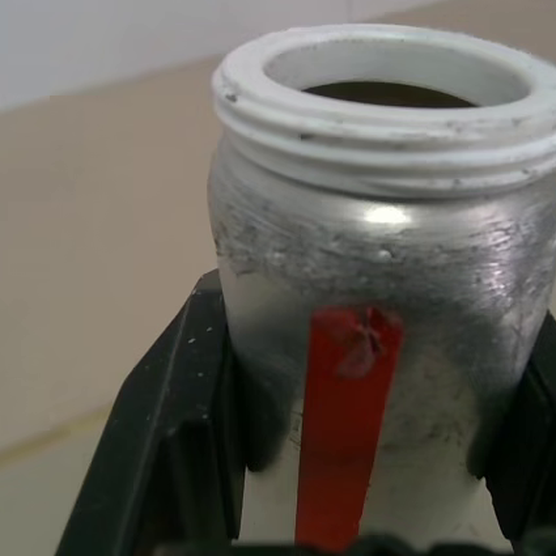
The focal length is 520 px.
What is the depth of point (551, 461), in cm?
6.1
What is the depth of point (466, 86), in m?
0.067
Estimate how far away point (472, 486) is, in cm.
7.4
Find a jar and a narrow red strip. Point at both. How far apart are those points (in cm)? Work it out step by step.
Jar: at (383, 186), depth ≈ 5.1 cm
Narrow red strip: at (331, 489), depth ≈ 6.7 cm
Gap in the image plane ≈ 3.8 cm
Depth gap = 6.7 − 5.1 = 1.6 cm
Straight-line distance = √(gap in the image plane² + depth gap²) = √(3.8² + 1.6²) = 4.1 cm
